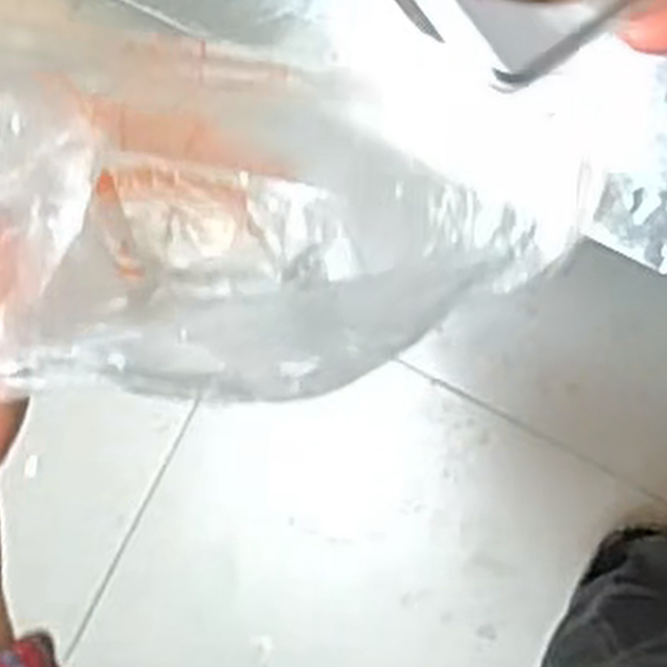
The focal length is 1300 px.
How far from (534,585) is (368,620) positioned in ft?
0.583

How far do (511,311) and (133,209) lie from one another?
873mm

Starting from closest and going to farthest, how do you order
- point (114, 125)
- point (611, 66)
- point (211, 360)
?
point (114, 125)
point (211, 360)
point (611, 66)

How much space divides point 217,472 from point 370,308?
2.977ft

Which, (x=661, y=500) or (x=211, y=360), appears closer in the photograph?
(x=211, y=360)

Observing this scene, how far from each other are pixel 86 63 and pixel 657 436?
1.043m

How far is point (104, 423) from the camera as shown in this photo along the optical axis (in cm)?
138.1

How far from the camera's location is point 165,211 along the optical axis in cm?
47.6

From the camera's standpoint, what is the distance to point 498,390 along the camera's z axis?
1.325 m

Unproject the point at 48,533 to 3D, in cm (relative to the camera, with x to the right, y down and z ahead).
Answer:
(-30.2, 21.1, 139.9)

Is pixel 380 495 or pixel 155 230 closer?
pixel 155 230

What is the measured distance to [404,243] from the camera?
1.654 feet

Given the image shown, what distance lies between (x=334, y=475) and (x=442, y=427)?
125mm

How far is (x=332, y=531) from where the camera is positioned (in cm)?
138.1

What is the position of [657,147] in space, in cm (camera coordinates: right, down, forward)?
(13.1, -7.5, 51.7)

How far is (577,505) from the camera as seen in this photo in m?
1.339

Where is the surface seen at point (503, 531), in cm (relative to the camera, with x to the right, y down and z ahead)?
(17.5, 20.2, 135.0)

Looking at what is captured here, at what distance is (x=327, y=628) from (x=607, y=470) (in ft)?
1.103

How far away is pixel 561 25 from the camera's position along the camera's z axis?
0.333 metres

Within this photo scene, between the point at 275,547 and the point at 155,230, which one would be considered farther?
the point at 275,547

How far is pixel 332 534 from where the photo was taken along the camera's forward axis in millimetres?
1381

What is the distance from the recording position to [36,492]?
4.599 ft

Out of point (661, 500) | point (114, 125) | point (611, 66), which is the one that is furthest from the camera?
point (661, 500)
